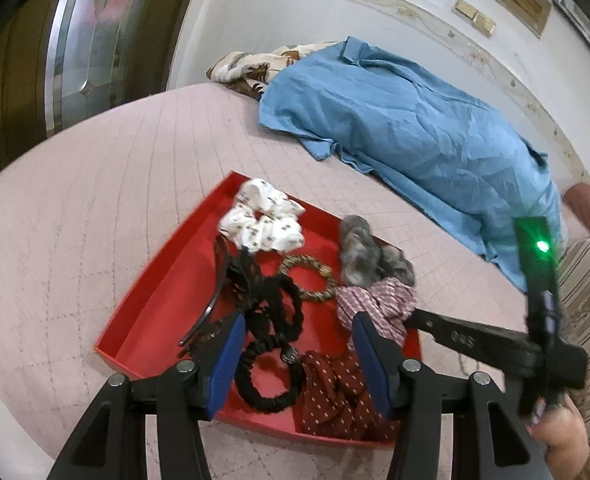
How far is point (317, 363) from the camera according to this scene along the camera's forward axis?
0.160 metres

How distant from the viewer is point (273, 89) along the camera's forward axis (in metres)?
0.526

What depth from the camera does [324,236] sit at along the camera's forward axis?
0.967ft

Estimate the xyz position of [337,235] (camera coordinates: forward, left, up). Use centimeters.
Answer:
(29.2, -5.1, 0.5)

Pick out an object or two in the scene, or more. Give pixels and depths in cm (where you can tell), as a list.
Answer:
- blue shirt (402,124): 50.8 cm
- patterned cloth (253,67): 56.0 cm
- mirrored wardrobe door (80,43)
- red tray (149,305): 16.0 cm
- braided ring (310,277)

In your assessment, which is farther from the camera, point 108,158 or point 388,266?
point 108,158

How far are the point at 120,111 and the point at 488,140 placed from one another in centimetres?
90.9

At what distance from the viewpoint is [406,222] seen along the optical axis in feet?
1.489

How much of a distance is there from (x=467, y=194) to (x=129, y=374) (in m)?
0.705

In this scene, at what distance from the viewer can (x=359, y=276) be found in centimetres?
22.3

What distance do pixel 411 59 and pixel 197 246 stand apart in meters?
0.918

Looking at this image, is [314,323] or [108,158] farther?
[108,158]

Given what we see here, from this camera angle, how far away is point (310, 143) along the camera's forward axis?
49.8 cm

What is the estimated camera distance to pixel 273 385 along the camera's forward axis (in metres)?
0.157

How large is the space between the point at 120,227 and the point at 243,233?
13.1 centimetres

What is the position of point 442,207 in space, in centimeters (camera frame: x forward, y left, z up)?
(54.2, -37.3, 8.6)

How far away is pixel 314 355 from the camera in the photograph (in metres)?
0.166

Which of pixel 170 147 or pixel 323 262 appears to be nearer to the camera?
pixel 323 262
